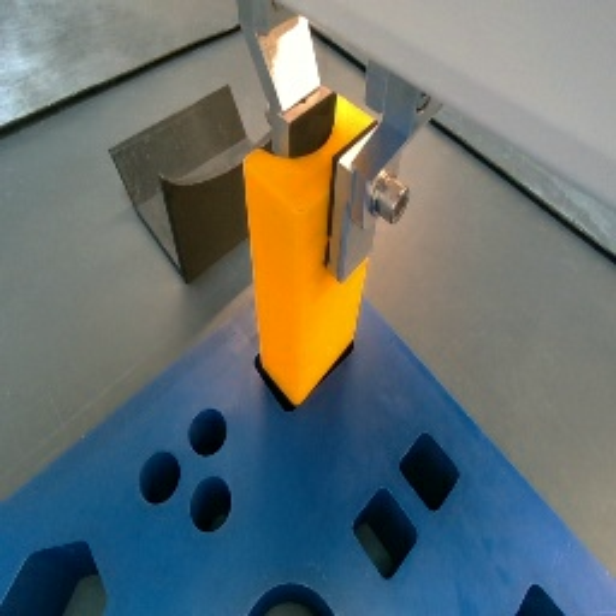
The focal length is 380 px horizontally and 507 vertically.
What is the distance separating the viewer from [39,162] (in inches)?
13.81

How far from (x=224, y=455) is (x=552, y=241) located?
0.318 metres

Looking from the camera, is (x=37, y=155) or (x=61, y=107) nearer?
(x=37, y=155)

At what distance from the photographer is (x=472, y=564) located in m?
0.165

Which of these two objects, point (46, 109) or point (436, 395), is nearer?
point (436, 395)

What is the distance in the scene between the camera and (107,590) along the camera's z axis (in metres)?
0.154

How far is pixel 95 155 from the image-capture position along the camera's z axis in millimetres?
359

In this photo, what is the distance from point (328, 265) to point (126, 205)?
256mm

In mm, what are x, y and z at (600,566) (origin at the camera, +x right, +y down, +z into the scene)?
(133, 86, 167)

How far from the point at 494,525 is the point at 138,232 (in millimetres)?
295

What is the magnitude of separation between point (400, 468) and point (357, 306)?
0.215 feet

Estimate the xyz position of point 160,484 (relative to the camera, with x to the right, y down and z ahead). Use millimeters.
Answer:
(-71, 66, 190)

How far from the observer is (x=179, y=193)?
251 mm

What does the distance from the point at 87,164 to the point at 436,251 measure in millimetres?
325

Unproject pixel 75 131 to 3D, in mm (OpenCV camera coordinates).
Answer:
(-227, -136, 376)

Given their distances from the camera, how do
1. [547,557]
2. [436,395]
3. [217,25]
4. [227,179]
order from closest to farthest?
1. [547,557]
2. [436,395]
3. [227,179]
4. [217,25]

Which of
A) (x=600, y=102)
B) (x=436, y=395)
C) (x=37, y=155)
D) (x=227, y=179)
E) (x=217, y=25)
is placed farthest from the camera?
(x=217, y=25)

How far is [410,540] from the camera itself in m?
0.177

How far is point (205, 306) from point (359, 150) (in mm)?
194

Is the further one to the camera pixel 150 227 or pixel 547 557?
pixel 150 227

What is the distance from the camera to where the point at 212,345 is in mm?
211

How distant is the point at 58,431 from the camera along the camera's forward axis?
233 millimetres

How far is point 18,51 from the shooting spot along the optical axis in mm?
422
